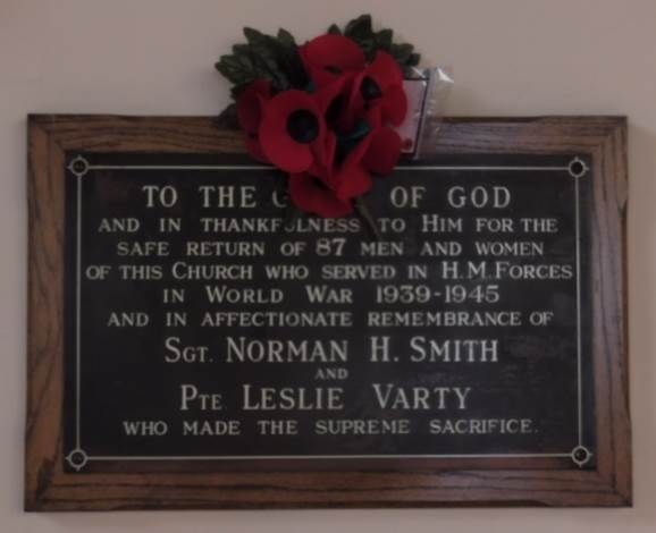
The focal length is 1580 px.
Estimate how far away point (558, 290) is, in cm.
171.5
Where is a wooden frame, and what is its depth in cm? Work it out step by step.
Pixel: (334, 477)
Edge pixels: (30, 337), (624, 337)
Apparent size = 624 - 30 = 594 px
Actual size ≈ 64.1 cm
Depth = focal length × actual size / apparent size = 1580 × 64.1 / 594 = 170.5 cm
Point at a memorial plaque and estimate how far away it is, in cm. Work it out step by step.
Pixel: (326, 324)
Edge pixels: (31, 324), (621, 324)
Apparent size = 621 - 31 = 590 px
Actual size ≈ 63.8 cm
Depth = focal length × actual size / apparent size = 1580 × 63.8 / 590 = 170.9 cm
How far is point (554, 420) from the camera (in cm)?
171.2
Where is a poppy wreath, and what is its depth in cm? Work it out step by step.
Pixel: (320, 108)
Edge pixels: (252, 28), (375, 176)
Apparent size = √((375 - 252)² + (176 - 28)²) = 192 px
Actual size ≈ 20.3 cm
Depth = focal length × actual size / apparent size = 1580 × 20.3 / 192 = 167.1 cm
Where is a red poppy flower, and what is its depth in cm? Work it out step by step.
Pixel: (253, 115)
Edge pixels: (252, 157), (254, 81)
Apparent size = √((254 - 252)² + (157 - 81)²) = 76 px
Actual size ≈ 8.1 cm
Depth = focal length × actual size / apparent size = 1580 × 8.1 / 76 = 168.4 cm
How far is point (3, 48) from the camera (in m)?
1.724
